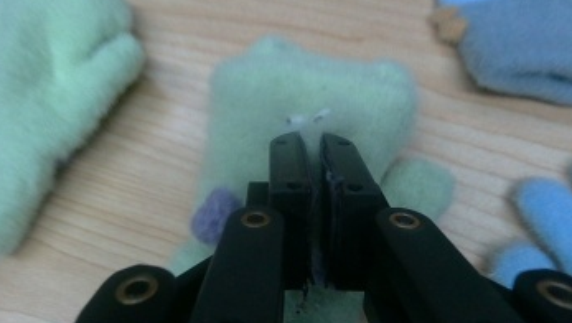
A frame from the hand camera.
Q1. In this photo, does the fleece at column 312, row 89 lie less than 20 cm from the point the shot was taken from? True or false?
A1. true

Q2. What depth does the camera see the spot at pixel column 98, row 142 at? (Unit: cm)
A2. It's roughly 14 cm from the lens.

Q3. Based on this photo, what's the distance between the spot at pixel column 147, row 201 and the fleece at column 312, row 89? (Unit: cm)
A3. 7 cm

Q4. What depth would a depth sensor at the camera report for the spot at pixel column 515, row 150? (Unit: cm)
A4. Roughly 13 cm.

